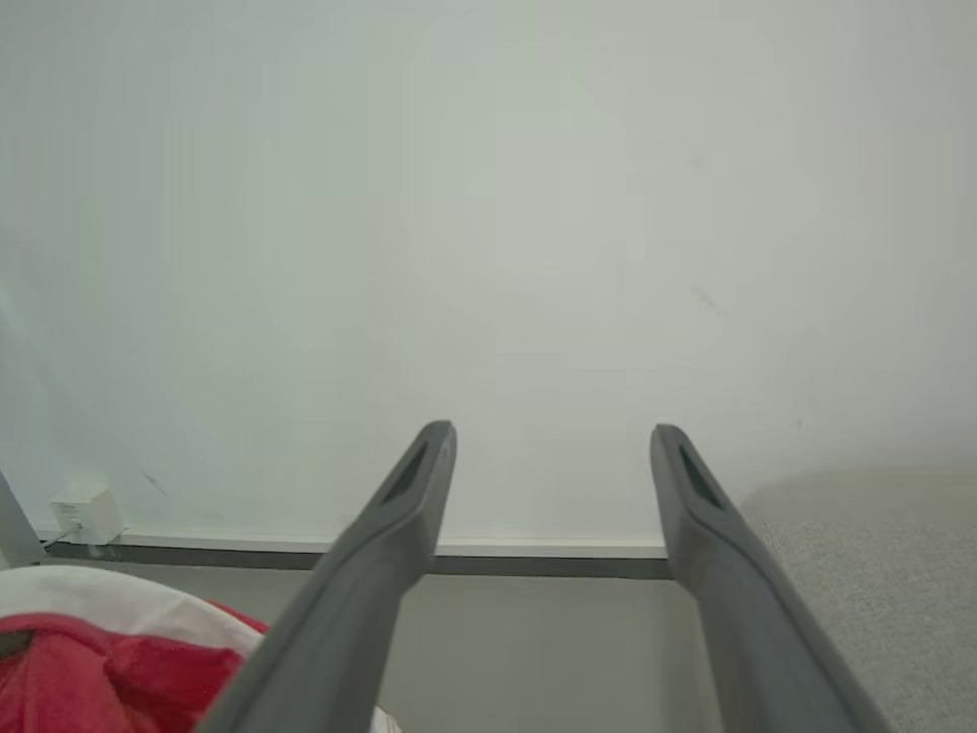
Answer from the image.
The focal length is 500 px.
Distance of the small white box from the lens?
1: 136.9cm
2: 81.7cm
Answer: 2
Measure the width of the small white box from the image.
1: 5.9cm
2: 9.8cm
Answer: 2
